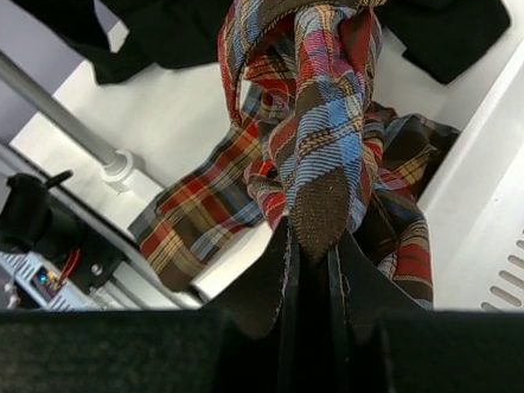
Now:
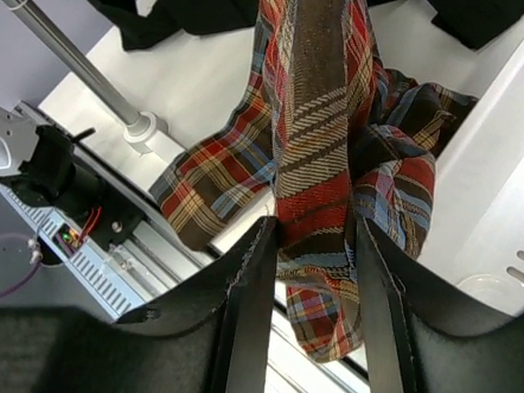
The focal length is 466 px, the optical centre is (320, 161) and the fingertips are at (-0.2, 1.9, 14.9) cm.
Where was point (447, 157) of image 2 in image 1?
[429, 197]
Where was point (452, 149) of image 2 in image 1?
[433, 188]
